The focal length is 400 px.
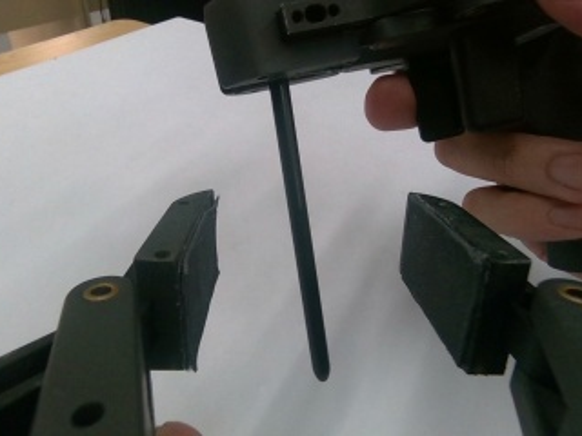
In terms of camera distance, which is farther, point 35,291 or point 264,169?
point 264,169

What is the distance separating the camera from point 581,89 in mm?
133

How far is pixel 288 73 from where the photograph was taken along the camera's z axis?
11.2 centimetres

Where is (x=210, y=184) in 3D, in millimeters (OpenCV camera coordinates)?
(-55, -23, 264)

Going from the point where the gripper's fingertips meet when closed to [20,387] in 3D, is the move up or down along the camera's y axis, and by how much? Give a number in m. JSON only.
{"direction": "down", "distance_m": 0.026}

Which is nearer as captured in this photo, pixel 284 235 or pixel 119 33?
pixel 284 235

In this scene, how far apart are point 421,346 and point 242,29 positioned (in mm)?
160

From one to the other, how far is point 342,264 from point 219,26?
5.88 inches

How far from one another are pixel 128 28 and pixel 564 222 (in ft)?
1.84

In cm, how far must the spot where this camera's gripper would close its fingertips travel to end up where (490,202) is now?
7.8

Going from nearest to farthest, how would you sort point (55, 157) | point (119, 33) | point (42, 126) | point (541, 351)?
point (541, 351), point (55, 157), point (42, 126), point (119, 33)

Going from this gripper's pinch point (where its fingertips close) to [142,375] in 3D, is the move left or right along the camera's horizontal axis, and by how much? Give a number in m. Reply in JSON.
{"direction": "left", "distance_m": 0.025}

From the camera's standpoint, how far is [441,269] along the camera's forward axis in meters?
0.09

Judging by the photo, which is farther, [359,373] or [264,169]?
[264,169]

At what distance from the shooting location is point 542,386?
7.0 centimetres

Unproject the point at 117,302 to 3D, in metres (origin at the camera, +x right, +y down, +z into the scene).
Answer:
(-0.030, 0.015, 0.067)

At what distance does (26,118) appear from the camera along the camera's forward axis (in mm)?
298

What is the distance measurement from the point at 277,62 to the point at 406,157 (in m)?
0.23

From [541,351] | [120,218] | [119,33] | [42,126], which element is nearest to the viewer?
[541,351]

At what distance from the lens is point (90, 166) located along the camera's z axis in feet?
0.86

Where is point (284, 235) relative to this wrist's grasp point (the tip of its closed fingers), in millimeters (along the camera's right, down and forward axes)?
(-8, 8, 124)

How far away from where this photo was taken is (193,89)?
36.5cm

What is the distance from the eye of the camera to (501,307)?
78mm

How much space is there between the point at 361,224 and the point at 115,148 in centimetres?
18.3

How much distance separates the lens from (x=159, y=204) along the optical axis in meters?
0.24

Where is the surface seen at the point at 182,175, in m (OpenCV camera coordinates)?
(-0.075, -0.029, 0.268)
